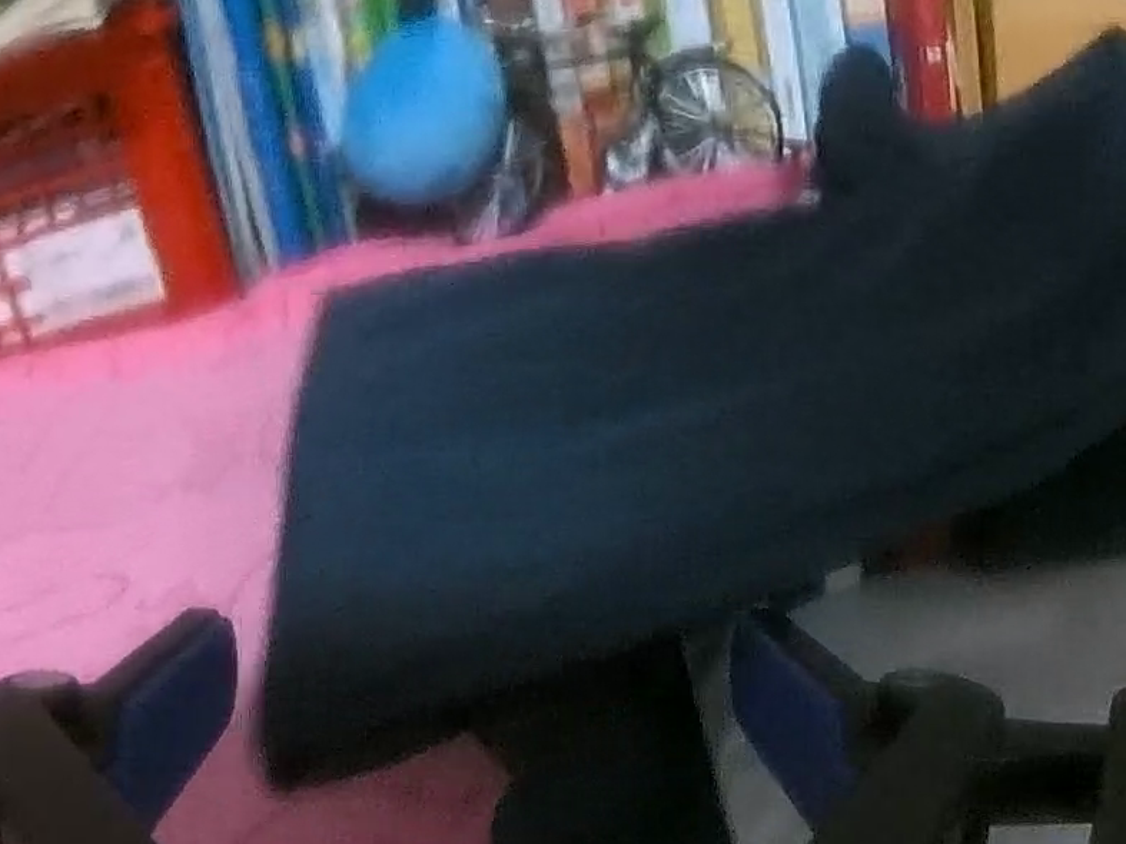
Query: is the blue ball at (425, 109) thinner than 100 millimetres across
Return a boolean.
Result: true
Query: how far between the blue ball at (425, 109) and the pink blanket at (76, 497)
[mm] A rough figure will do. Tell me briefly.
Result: roughly 200 millimetres
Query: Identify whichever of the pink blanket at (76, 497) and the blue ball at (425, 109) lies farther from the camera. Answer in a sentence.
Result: The blue ball is the farther one.
